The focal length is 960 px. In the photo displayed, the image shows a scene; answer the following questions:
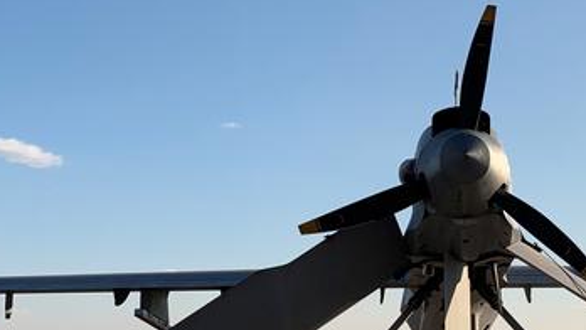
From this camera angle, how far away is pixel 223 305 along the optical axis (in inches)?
377

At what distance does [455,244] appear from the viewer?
395 inches

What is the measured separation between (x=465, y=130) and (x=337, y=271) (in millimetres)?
2022

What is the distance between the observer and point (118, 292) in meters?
20.9

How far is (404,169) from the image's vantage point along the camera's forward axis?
10720 millimetres

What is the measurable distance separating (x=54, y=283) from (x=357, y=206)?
43.1ft

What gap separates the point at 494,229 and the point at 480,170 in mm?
887

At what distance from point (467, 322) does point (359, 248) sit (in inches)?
58.6

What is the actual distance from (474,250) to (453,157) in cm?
123

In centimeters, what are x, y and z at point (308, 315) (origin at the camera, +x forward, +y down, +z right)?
(987, 156, 17)

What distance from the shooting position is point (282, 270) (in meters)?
9.94

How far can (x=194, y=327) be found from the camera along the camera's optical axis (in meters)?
9.38

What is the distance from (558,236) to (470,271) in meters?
1.29

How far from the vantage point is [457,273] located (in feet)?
33.0

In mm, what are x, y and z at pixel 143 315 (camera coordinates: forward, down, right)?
(20256, 3203, -3165)

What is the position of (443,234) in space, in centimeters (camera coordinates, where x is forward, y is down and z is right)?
(1002, 73, 158)

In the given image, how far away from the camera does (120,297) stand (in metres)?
21.1

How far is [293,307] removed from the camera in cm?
984
